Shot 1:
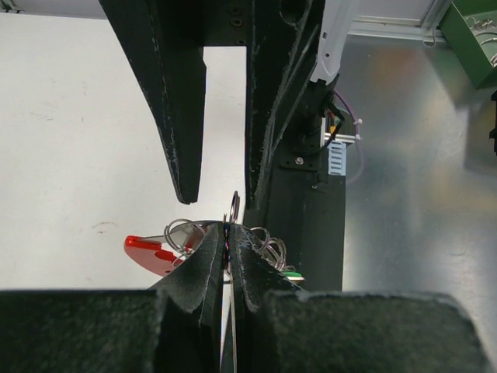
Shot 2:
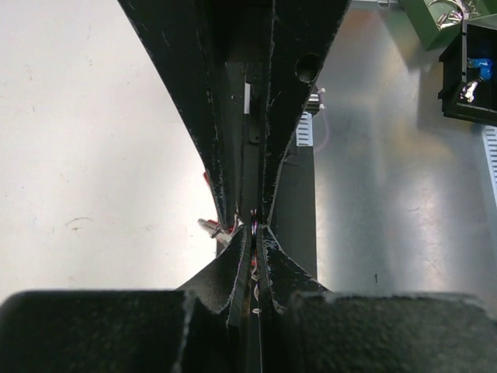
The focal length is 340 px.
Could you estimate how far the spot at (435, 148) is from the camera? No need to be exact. 624 millimetres.
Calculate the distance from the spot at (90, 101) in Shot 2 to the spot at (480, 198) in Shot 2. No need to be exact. 737 millimetres.
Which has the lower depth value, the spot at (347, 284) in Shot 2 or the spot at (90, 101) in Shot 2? The spot at (347, 284) in Shot 2.
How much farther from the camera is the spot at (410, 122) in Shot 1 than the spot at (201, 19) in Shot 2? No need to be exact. 555 millimetres.
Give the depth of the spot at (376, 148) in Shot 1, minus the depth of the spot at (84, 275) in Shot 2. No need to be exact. 88 millimetres.
